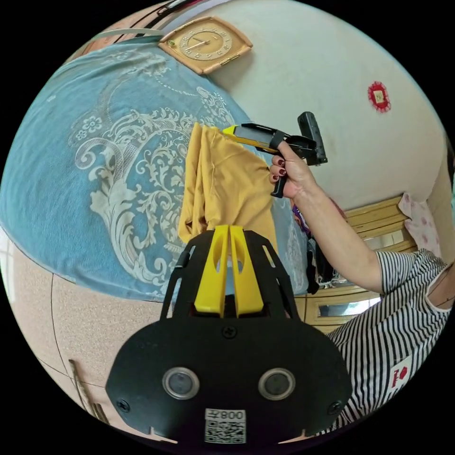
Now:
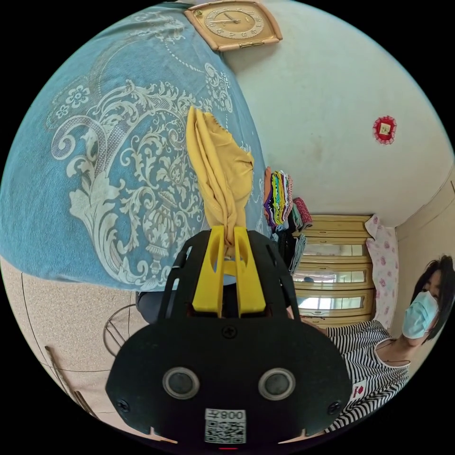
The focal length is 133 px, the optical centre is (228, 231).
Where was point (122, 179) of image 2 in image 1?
[138, 184]
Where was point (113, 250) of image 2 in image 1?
[129, 243]
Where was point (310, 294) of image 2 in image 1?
[358, 297]
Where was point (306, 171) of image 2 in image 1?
[326, 166]
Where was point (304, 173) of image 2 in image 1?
[324, 169]
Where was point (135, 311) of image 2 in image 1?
hidden
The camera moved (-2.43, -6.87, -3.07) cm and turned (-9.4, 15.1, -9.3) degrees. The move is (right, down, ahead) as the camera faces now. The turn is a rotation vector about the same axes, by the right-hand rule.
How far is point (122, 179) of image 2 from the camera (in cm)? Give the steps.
In image 1: (138, 184)
Lens distortion: too large to triangulate
Depth ≈ 18.6 cm
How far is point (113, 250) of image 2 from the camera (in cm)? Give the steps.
In image 1: (129, 243)
Lens distortion: too large to triangulate
Depth ≈ 17.1 cm
